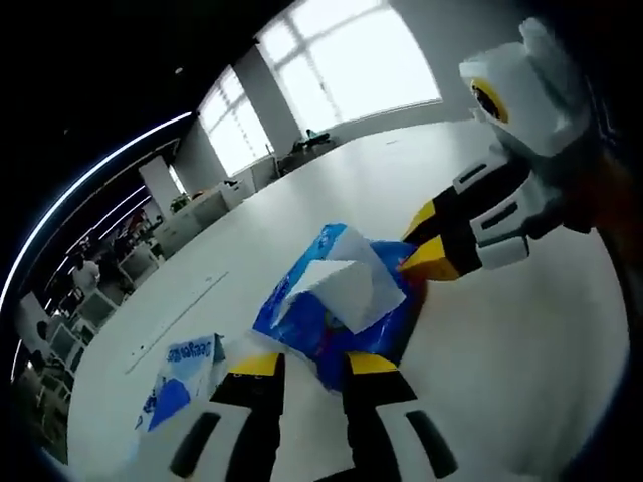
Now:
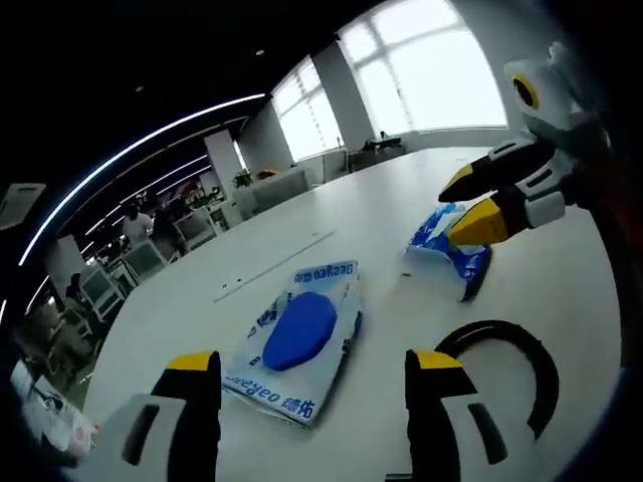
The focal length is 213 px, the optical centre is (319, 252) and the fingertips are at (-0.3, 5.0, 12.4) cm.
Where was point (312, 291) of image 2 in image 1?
[177, 378]
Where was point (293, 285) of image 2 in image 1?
[167, 366]
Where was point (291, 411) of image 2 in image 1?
out of view
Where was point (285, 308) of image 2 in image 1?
[160, 396]
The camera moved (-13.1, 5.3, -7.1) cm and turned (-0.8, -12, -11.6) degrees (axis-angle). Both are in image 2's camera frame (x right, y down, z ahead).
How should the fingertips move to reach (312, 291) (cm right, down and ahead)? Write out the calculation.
Match in image 1: (177, 378)
Lens distortion: too large to triangulate
Depth ≈ 26.4 cm
Right of the camera = (x - centre x) * depth / focal length = (312 - 319) * 26.4 / 213 = -0.9 cm
Down from the camera = (y - centre y) * depth / focal length = (291 - 252) * 26.4 / 213 = 4.8 cm
From the fingertips = (right, down, depth) - fingertips = (-0.9, 4.8, 26.4) - (-0.3, 5.0, 12.4) = (-0.6, -0.2, 14.0) cm
If I closed now, would that point be between the fingertips? no
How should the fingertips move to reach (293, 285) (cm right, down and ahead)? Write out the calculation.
Match in image 1: (167, 366)
Lens distortion: too large to triangulate
Depth ≈ 29.2 cm
Right of the camera = (x - centre x) * depth / focal length = (293 - 319) * 29.2 / 213 = -3.6 cm
Down from the camera = (y - centre y) * depth / focal length = (285 - 252) * 29.2 / 213 = 4.5 cm
From the fingertips = (right, down, depth) - fingertips = (-3.6, 4.5, 29.2) - (-0.3, 5.0, 12.4) = (-3.3, -0.5, 16.8) cm
If I closed now, would that point be between the fingertips? no
